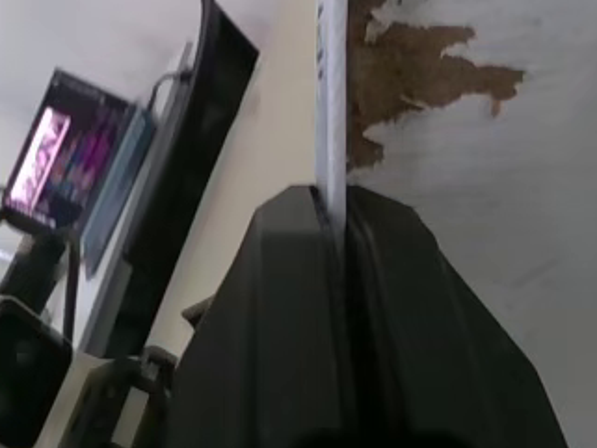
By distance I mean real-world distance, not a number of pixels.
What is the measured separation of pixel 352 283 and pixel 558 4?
0.066 meters

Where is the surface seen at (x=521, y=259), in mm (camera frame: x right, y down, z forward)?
(34, 5, 116)

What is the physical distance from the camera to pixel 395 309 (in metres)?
0.070

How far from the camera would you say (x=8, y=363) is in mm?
238

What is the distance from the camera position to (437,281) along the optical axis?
0.239ft

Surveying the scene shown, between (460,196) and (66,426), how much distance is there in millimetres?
193

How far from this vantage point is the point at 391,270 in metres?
0.074

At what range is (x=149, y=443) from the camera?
0.839 ft

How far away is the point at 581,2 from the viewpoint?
116 mm

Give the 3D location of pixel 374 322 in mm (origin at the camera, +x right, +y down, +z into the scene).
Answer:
(7, 9, 71)

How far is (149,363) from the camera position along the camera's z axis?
271 millimetres

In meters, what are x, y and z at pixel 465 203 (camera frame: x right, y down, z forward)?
(0.025, -0.003, 0.114)

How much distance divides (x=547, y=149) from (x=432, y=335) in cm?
5.8

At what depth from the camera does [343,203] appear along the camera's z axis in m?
0.084

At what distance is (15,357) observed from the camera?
240 millimetres

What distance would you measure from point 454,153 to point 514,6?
0.025 metres
